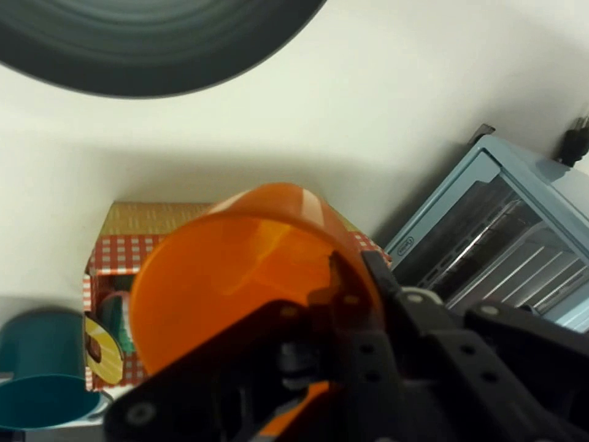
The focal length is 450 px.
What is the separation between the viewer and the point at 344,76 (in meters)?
0.380

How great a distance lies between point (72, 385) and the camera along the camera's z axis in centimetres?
48.3

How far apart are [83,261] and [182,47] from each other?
259mm

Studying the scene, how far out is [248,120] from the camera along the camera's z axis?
38.2 cm

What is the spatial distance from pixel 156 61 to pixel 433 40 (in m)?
0.231

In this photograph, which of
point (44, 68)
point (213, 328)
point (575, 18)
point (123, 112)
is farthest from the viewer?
point (575, 18)

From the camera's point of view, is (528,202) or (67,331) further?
(67,331)

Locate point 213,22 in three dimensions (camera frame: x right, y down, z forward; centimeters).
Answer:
(-5.2, -12.6, 28.4)

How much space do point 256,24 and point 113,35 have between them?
3.51 inches

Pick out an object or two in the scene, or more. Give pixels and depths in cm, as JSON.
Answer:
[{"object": "light blue toaster oven", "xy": [497, 233], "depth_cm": 45.2}, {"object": "orange cup", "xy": [221, 277], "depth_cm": 19.3}]

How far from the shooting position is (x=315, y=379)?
12.6 centimetres

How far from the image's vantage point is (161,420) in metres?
0.083

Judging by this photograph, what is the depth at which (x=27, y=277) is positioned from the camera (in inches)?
17.18

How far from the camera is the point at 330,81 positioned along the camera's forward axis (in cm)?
37.9

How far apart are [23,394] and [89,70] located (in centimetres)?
37.7

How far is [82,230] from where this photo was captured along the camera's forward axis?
1.355 ft

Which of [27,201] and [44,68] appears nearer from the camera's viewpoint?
[44,68]

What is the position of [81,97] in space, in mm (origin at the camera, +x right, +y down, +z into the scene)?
(-158, -92, 326)
